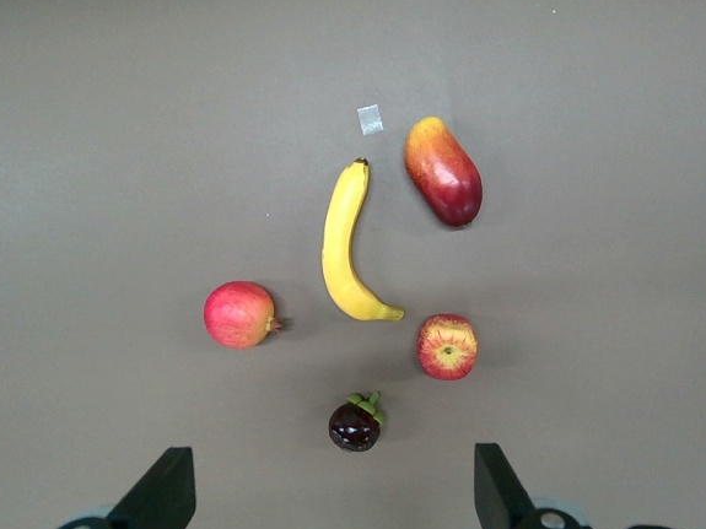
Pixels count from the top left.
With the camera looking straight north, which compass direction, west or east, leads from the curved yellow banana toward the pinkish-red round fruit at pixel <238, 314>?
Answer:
west
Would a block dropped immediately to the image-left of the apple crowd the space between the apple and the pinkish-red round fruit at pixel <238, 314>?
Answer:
yes
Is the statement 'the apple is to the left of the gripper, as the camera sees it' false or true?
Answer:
false
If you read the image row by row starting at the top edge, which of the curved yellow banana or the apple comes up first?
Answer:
the curved yellow banana
